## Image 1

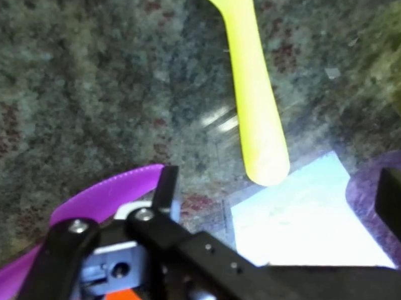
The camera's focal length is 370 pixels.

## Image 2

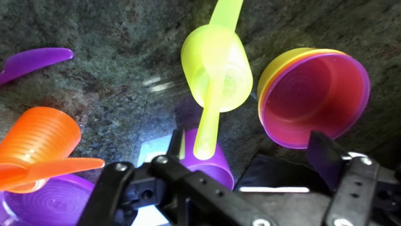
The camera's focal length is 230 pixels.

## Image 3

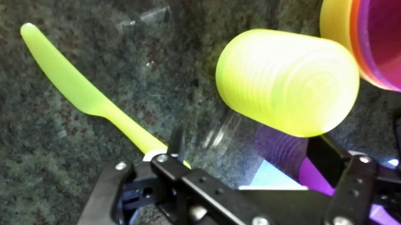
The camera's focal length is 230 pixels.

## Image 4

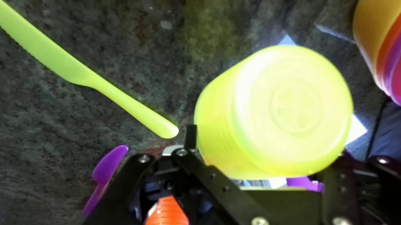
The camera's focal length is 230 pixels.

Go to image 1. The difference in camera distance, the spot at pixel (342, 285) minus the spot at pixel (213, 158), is -0.104 m.
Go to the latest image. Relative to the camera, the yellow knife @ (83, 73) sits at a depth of 0.173 m.
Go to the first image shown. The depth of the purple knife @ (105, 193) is 0.199 m.
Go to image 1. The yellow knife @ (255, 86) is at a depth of 0.166 m.
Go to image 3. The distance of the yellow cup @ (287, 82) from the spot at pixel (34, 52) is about 0.173 m.
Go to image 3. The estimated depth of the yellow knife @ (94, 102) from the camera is 0.182 m.
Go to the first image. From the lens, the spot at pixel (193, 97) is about 0.173 m away.
